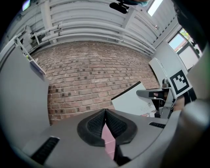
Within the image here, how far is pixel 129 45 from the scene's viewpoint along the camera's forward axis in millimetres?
1317

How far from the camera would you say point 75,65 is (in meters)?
0.62

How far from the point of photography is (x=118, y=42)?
1.25m

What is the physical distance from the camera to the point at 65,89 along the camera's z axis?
478 millimetres

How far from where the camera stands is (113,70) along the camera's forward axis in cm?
73.8

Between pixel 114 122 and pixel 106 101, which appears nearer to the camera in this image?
pixel 114 122

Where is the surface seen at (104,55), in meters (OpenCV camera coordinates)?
(-0.010, -0.530, 0.833)

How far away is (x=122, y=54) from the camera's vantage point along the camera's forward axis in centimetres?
100.9

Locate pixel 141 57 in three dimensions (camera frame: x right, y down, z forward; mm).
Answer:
(1151, -855, 1275)

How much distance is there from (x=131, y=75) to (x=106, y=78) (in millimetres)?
478

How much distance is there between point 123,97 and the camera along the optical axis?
0.793ft

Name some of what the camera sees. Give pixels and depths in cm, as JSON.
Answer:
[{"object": "notebook", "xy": [134, 100], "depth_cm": 20.1}]

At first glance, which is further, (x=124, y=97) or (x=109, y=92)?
(x=109, y=92)

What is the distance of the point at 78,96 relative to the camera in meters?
0.49

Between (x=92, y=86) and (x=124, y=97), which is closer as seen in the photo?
(x=124, y=97)

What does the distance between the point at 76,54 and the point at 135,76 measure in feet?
3.64

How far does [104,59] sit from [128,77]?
0.50 metres

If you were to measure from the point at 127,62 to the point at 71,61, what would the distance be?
1004 millimetres
